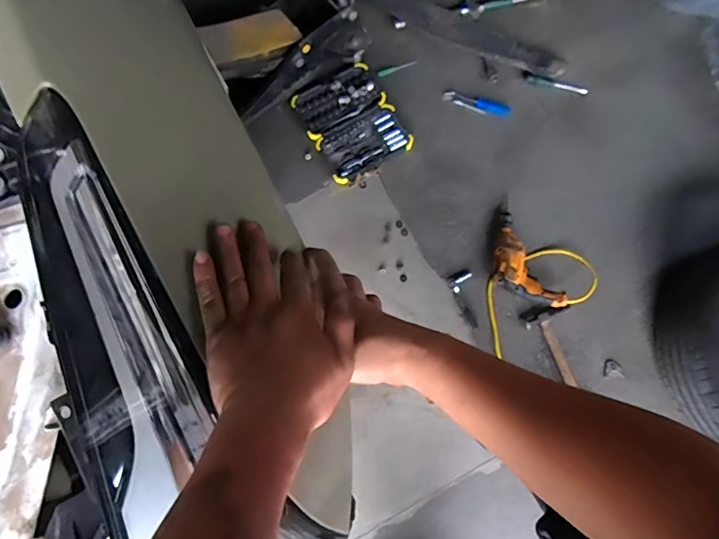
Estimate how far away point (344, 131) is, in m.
1.41
